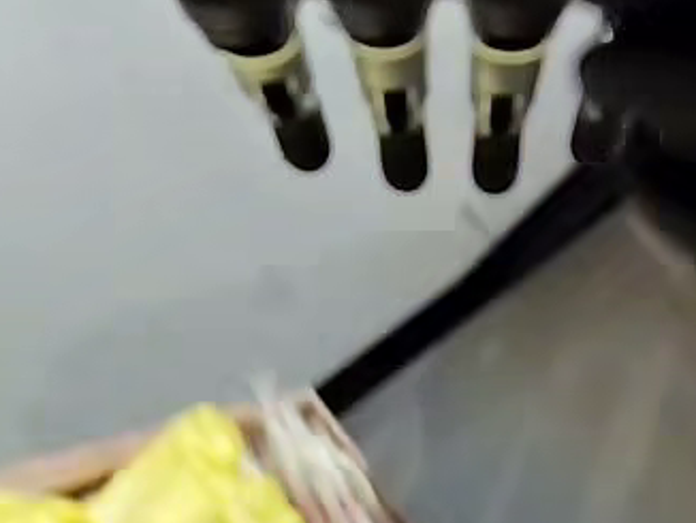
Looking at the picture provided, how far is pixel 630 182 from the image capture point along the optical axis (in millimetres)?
74

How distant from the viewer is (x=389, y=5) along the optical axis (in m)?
0.086

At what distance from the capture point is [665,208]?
66 millimetres

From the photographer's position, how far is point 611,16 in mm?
64
